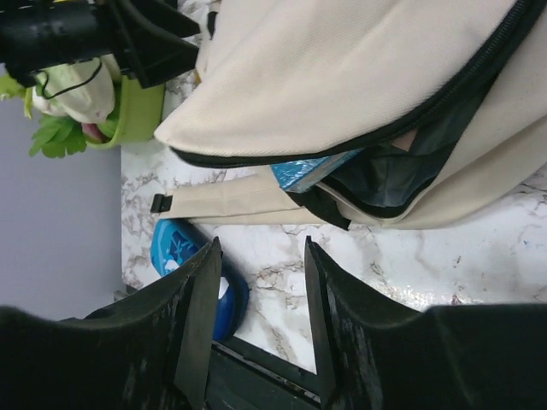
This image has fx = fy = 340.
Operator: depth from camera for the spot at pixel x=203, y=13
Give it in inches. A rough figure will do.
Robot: Looks like 20 inches.
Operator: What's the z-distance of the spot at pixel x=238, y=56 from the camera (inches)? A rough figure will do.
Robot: Estimated at 7 inches.
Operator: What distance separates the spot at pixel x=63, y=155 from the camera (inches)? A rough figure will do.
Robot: Depth: 21 inches.
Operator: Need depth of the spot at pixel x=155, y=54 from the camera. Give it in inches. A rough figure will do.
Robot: Roughly 14 inches from the viewpoint.
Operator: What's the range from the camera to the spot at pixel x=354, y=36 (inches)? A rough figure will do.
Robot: It's roughly 6 inches from the lens.
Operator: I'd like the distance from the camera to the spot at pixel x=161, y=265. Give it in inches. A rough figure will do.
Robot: About 20 inches.
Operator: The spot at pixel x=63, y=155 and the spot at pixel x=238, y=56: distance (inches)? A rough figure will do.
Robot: Estimated: 19 inches.
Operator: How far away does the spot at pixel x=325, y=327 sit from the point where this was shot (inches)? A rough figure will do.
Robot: Estimated at 4 inches.
